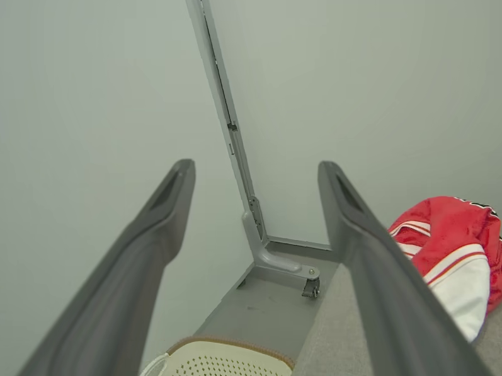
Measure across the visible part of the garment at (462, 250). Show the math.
Actual span ≈ 16.1 cm
Edge pixels: (425, 199), (500, 302)
Apparent span = √((500 − 425)² + (302 − 199)²) = 127 px
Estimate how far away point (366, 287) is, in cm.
6.9
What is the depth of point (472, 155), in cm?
66.0
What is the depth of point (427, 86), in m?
0.66
